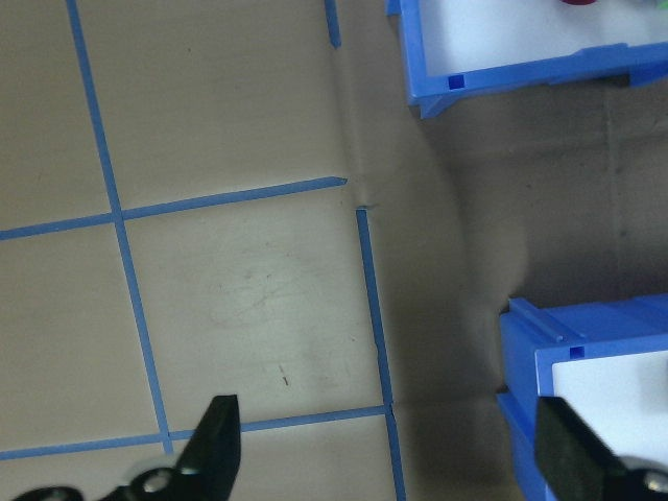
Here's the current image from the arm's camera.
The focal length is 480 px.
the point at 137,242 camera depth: 19 in
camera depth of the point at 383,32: 18 in
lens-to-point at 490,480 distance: 20 in
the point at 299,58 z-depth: 18 in
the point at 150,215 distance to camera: 19 in
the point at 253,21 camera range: 18 in
